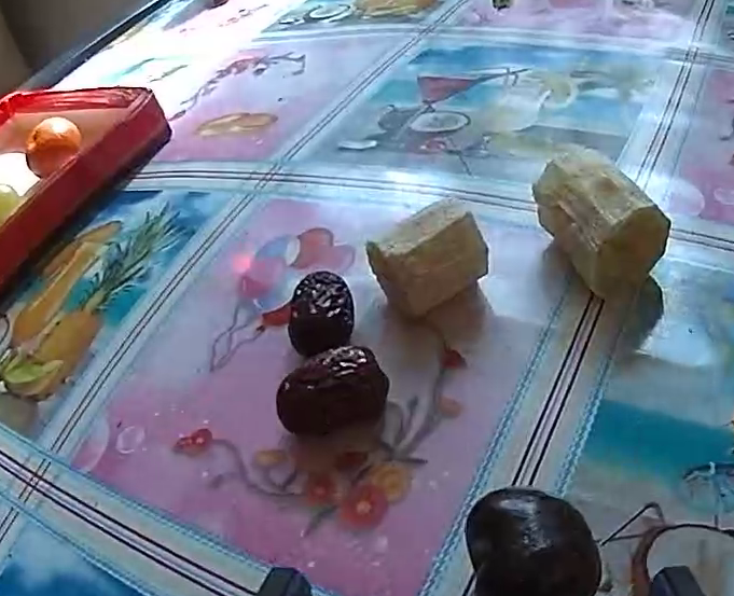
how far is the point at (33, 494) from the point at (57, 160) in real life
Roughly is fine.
Straight line: 0.21 m.
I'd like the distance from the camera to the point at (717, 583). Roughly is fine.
I'd estimate 0.12 m.
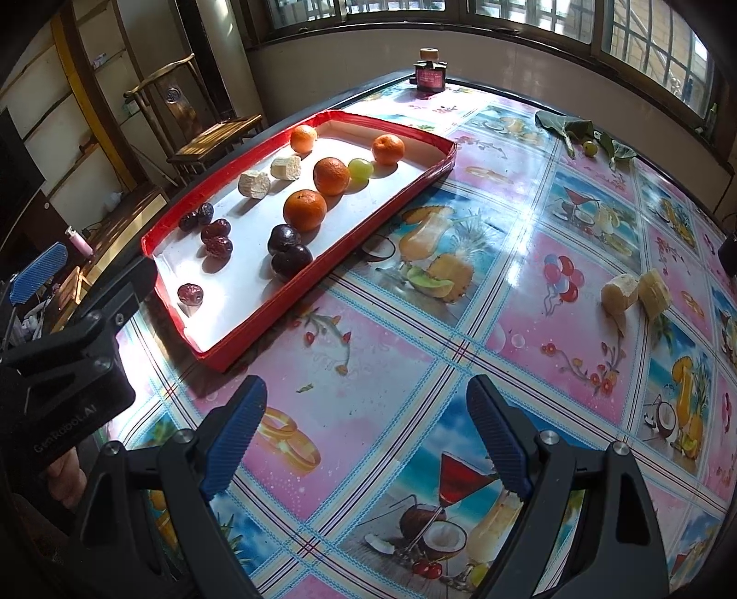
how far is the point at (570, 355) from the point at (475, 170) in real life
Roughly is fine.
Straight line: 0.21 m.
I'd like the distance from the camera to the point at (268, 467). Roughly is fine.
I'd estimate 0.14 m.
